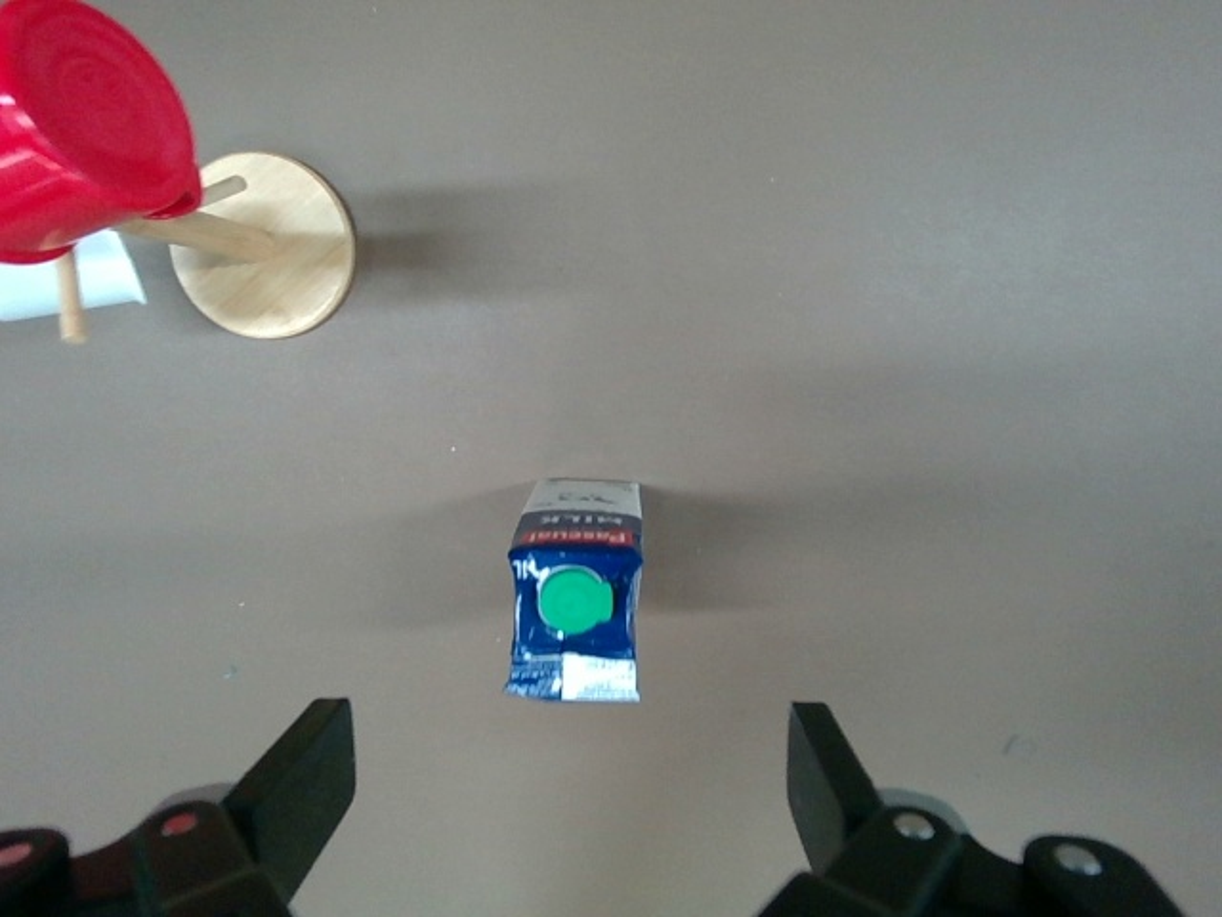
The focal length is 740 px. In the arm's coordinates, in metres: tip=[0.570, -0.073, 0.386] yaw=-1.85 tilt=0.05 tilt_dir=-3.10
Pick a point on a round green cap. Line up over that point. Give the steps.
Round green cap: at (575, 597)
Spot straight below the gripper: (591, 511)
Offset right in the image ≈ -0.008 m
Offset up in the image ≈ -0.028 m
Image right, in the arm's axes = (cos(yaw), sin(yaw)) = (cos(-1.85), sin(-1.85)) = (-0.276, -0.961)
Image up, in the arm's axes = (-sin(yaw), cos(yaw)) = (0.961, -0.276)
Move = offset right × image right + offset up × image up = -0.008 × (-0.276, -0.961) + (-0.028) × (0.961, -0.276) = (-0.025, 0.015) m
Target = tip + move = (0.570, -0.073) + (-0.025, 0.015) = (0.545, -0.058) m
Length of the move = √((-0.025)² + 0.015²) = 0.029 m
Already lined up (within 0.02 m)? 0.029 ≥ 0.02, so no
